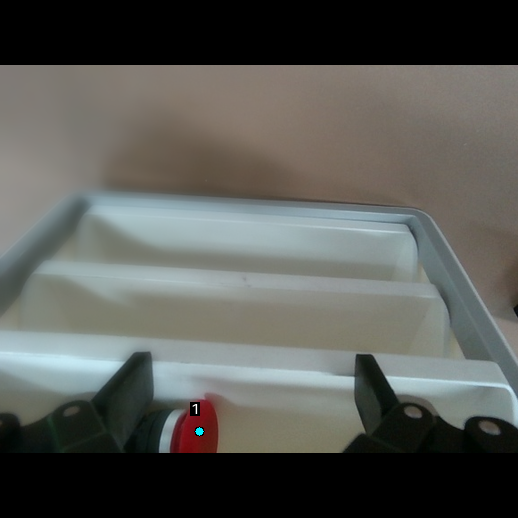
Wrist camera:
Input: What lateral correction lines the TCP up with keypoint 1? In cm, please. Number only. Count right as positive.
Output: -2.3
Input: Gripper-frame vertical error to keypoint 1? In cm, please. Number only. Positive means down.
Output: +1.8
